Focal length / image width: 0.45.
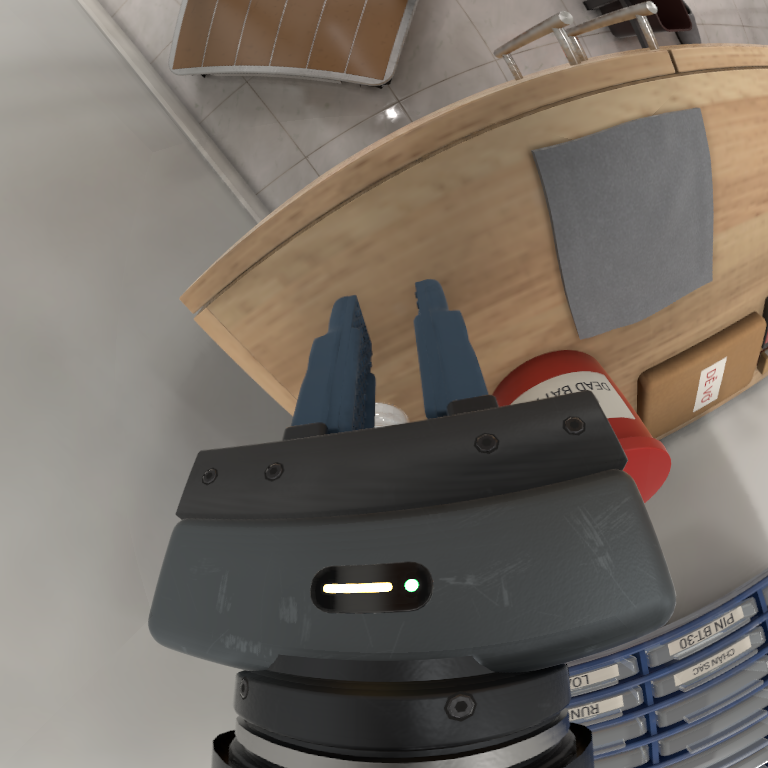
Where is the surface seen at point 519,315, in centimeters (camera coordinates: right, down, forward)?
(9.8, -5.0, 23.1)

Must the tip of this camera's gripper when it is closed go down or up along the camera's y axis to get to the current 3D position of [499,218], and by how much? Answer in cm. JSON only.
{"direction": "up", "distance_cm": 7.1}

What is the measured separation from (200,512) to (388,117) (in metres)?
0.985

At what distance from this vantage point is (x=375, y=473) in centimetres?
6.2

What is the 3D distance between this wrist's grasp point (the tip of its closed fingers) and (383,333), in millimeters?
93

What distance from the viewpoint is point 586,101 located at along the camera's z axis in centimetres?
12.7

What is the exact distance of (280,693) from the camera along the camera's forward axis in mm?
30

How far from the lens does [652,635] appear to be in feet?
0.516

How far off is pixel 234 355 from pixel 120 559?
0.912 feet

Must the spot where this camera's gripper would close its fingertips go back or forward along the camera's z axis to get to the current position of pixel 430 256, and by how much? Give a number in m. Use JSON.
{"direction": "forward", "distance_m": 0.054}

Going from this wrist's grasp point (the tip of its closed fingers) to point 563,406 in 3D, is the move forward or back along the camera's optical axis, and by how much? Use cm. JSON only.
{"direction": "back", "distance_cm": 8.8}

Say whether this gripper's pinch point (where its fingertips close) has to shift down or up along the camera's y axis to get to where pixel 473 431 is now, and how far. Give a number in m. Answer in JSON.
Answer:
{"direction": "down", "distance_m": 0.040}

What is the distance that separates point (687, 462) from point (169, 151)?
1130 millimetres

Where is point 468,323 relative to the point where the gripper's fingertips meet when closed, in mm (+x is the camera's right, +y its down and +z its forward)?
(57, -12, 87)

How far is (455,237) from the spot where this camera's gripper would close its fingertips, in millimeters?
85

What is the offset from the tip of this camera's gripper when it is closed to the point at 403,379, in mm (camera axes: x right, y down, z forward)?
(12, 27, 122)

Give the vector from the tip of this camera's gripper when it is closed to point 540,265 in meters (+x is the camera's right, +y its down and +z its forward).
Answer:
(0.102, -0.049, 0.054)

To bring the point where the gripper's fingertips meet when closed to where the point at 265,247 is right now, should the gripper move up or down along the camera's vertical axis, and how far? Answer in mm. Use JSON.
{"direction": "up", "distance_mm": 57}

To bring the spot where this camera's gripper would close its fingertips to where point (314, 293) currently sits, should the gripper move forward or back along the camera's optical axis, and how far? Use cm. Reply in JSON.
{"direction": "forward", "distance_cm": 7.1}

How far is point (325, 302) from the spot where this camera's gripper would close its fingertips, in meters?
0.091
